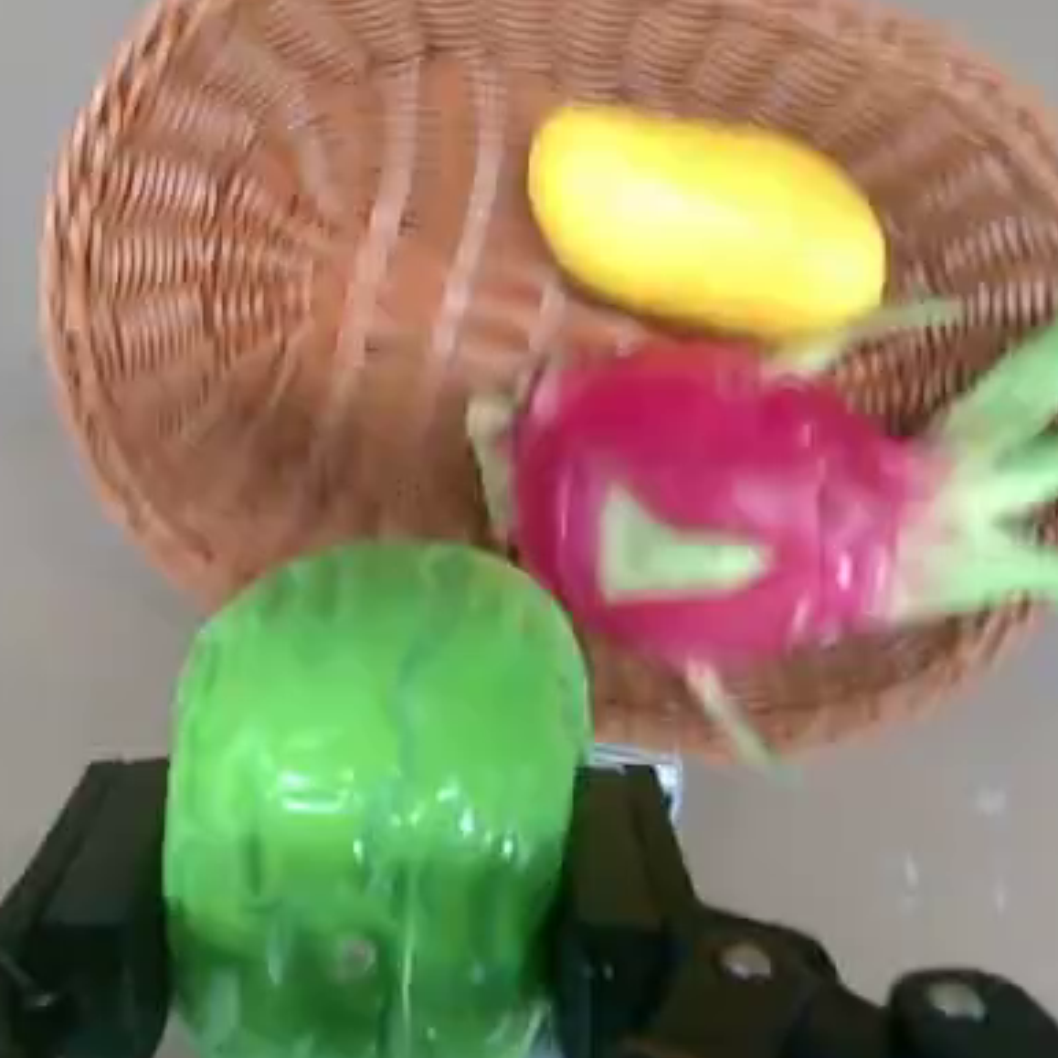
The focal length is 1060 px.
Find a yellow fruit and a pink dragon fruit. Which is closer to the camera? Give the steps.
Yellow fruit: at (719, 226), depth ~ 32.1 cm
Pink dragon fruit: at (694, 491), depth ~ 28.2 cm
Depths: 28.2 < 32.1
Closer to the camera: pink dragon fruit
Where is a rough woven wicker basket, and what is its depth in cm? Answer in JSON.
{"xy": [291, 253], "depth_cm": 38.1}
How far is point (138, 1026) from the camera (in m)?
0.107
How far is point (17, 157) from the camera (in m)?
0.382
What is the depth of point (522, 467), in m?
0.316
